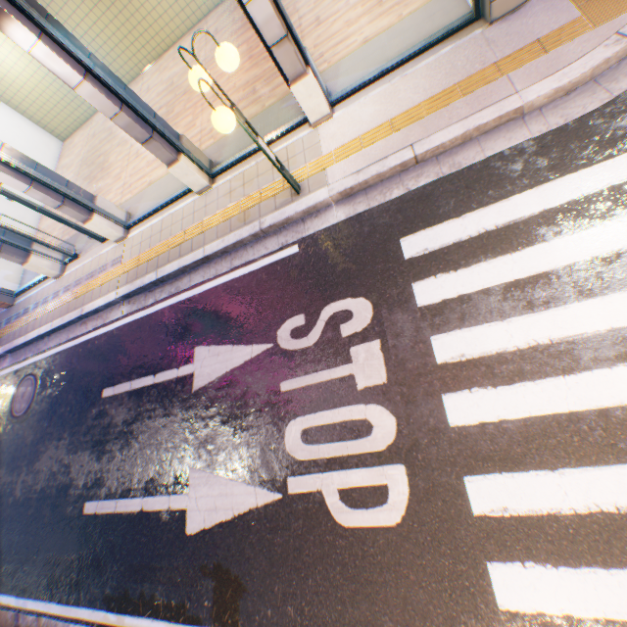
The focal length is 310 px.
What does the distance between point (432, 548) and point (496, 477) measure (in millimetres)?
968

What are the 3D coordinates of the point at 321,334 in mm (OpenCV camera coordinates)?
(122, 308, 4578)

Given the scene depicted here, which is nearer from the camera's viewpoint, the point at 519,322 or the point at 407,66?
the point at 519,322

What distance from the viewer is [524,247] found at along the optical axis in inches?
143

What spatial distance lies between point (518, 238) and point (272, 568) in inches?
196

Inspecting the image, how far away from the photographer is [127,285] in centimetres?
719

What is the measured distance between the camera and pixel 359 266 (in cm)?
463

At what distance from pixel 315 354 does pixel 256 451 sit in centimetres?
163

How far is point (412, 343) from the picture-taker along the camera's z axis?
3.91 metres

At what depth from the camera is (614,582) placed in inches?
100

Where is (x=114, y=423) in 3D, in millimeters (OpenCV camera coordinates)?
(-3955, 2186, 6219)

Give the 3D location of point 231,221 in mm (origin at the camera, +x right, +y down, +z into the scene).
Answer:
(-1586, -1776, 6078)

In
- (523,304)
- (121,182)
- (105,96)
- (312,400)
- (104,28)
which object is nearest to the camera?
(523,304)

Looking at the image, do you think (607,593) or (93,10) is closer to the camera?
(607,593)

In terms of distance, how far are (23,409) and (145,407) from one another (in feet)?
16.4

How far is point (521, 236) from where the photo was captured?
3.69 metres

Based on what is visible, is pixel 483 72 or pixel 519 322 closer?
pixel 519 322

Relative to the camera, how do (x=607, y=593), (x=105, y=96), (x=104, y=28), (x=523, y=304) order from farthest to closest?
(x=104, y=28), (x=105, y=96), (x=523, y=304), (x=607, y=593)

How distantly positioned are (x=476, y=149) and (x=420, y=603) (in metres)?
5.38

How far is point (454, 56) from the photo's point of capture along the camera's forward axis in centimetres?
473

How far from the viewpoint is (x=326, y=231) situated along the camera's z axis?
514 cm

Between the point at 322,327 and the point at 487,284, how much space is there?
219 centimetres

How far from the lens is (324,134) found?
219 inches
